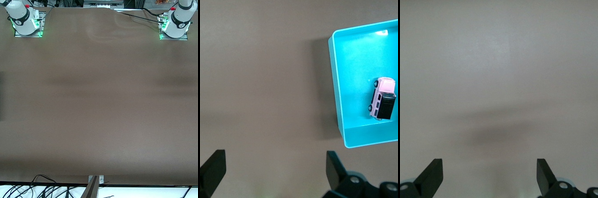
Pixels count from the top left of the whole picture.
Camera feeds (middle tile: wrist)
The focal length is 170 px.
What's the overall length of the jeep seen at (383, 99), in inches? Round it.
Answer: about 5 inches
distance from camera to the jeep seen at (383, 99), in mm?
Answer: about 500 millimeters
